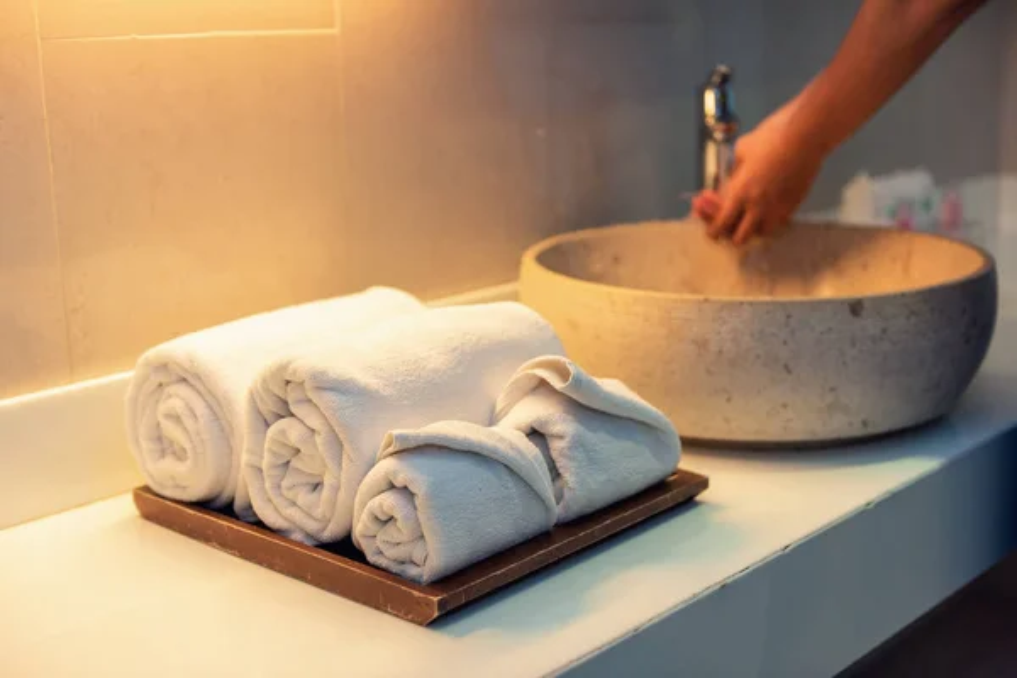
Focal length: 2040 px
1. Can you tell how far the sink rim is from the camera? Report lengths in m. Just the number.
1.66
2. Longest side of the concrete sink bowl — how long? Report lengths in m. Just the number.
0.39
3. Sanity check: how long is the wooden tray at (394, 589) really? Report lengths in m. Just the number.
0.41
